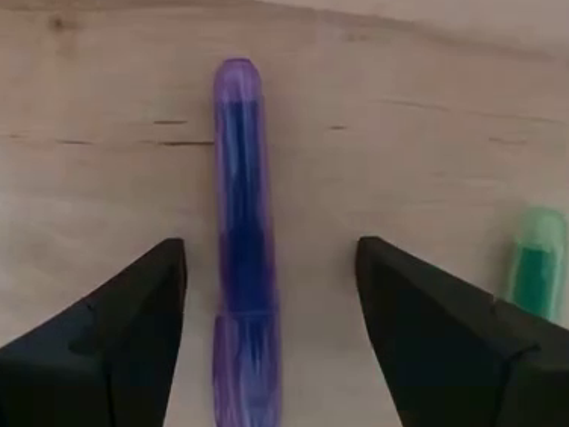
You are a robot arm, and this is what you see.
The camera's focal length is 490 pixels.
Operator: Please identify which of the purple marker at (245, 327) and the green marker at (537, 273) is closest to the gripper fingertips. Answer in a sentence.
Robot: For the purple marker at (245, 327) versus the green marker at (537, 273), the item nearer the tool tip is the purple marker.
